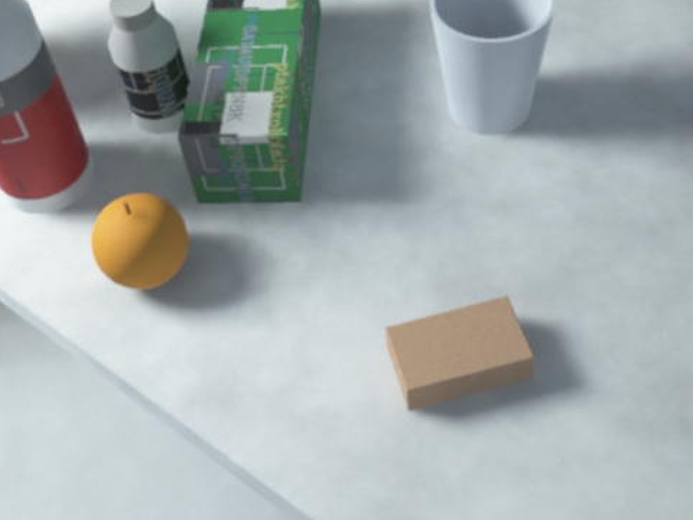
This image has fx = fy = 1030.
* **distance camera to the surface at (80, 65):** 80 centimetres.
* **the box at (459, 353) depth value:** 59 centimetres.
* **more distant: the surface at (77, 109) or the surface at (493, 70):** The surface at (77, 109).
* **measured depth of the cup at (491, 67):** 65 centimetres.
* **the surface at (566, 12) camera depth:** 79 centimetres.
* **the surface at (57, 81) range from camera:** 66 centimetres.
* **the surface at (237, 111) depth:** 66 centimetres.
